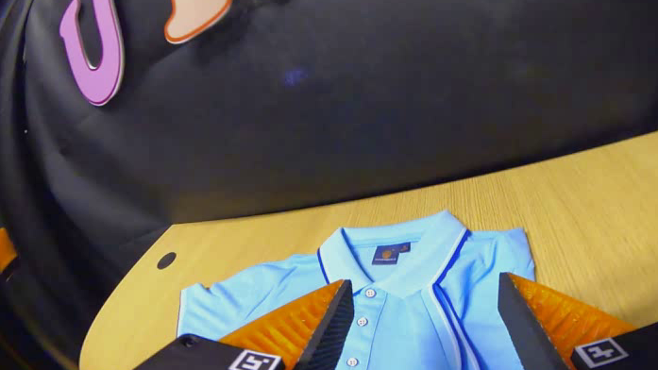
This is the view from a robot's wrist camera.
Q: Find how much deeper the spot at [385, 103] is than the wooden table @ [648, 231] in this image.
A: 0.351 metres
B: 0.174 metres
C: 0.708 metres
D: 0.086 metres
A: B
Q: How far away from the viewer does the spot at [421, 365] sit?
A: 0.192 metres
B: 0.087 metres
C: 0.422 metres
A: A
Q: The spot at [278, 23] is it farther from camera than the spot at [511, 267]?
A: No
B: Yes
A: B
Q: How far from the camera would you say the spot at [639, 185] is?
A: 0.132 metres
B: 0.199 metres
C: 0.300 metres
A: B
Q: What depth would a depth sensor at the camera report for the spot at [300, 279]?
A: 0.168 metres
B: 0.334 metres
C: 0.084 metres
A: B
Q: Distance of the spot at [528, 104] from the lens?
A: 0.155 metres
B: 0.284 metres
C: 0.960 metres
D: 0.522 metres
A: B
